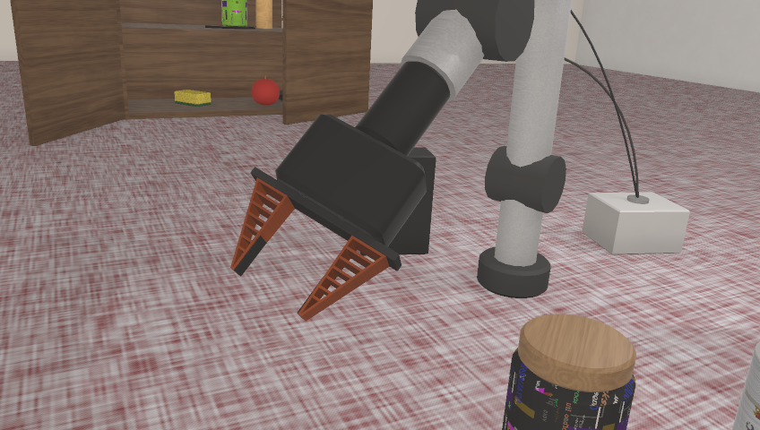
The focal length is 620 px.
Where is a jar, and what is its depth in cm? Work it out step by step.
Position in the image: (570, 376)
Endpoints: (510, 371), (632, 374)
Apparent span = √((632 - 510)² + (374 - 371)²) = 122 px
Real span ≈ 6.6 cm
Distance from the camera = focal length · real span / apparent span = 620 · 6.6 / 122 = 33.5 cm
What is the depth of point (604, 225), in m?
0.90
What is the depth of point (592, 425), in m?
0.34
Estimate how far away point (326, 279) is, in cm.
41.9
